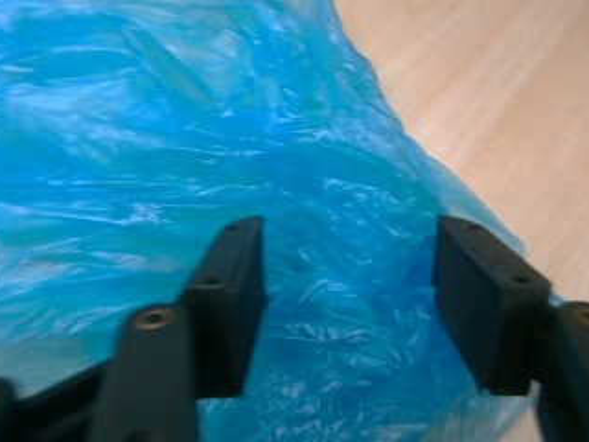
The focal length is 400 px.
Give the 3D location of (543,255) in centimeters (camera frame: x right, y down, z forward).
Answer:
(7.6, 1.0, 11.7)

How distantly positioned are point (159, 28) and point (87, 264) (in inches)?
4.13

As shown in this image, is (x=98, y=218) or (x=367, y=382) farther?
(x=98, y=218)

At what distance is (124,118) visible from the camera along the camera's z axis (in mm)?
144

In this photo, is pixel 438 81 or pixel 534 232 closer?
pixel 534 232

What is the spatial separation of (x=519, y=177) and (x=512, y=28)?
0.070 metres

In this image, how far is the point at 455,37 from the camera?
0.155 metres

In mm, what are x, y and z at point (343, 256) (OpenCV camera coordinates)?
(13, 9, 104)

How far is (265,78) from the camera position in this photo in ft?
0.486

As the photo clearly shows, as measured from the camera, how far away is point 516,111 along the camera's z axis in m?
0.139

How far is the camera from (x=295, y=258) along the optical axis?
10.8 centimetres

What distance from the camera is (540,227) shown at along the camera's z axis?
0.395 feet

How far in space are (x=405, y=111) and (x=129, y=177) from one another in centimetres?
9.7

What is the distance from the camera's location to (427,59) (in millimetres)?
152

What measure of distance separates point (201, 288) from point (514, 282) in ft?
0.179

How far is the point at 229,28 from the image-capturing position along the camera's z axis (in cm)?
16.5

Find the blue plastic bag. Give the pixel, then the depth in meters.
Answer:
[159,166], 0.132 meters

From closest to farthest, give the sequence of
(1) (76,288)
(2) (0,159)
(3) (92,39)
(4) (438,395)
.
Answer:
1. (4) (438,395)
2. (1) (76,288)
3. (2) (0,159)
4. (3) (92,39)
